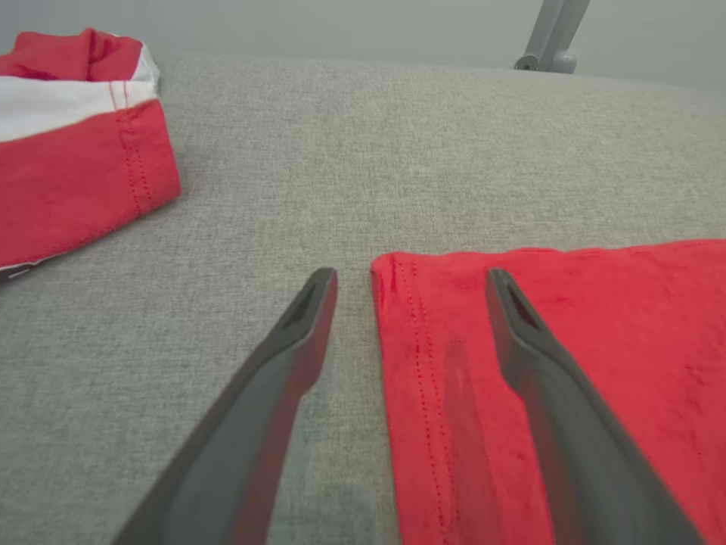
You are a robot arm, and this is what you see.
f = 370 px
* **garment in frame:** yes
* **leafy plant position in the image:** leafy plant not found
* **measured depth of point (25, 247):** 14.5 cm
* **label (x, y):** not in the image
